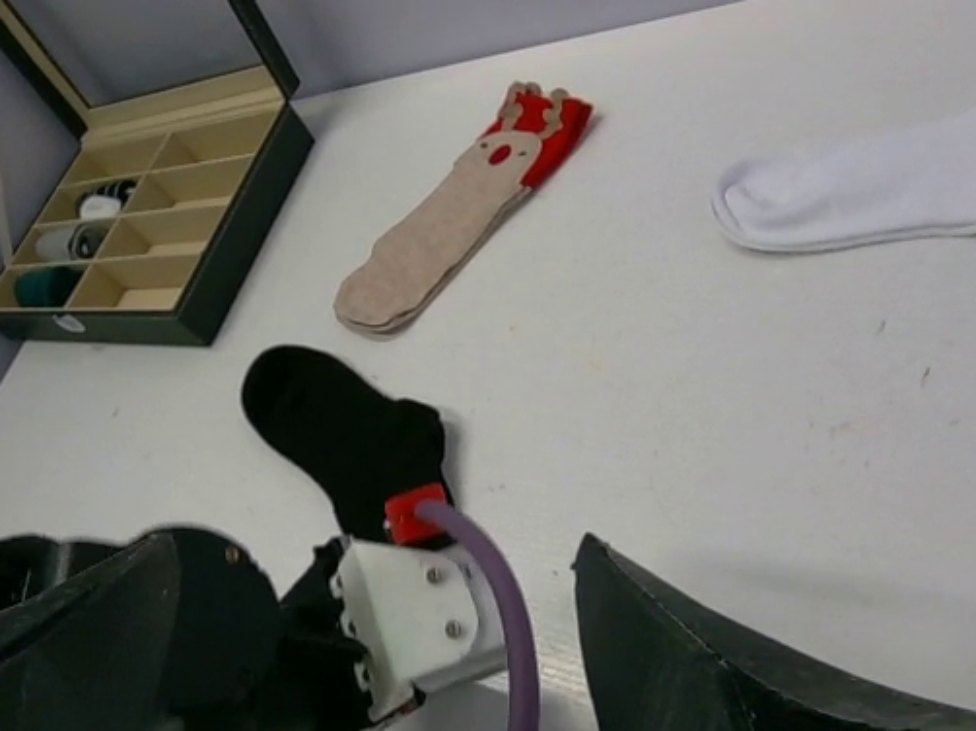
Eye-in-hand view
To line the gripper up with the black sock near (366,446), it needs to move 2 centimeters left.
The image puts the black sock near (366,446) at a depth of 52 centimeters.
